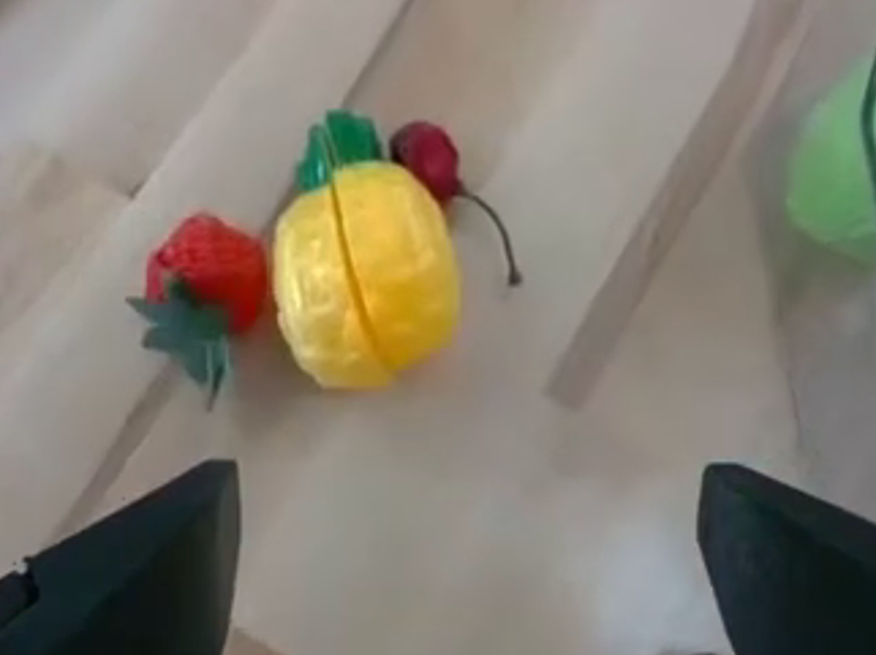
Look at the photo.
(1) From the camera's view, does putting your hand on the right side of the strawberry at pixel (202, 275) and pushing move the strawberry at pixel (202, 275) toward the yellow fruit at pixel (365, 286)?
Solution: No
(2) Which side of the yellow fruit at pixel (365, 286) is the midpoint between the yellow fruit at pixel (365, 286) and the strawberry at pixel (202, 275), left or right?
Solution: Left
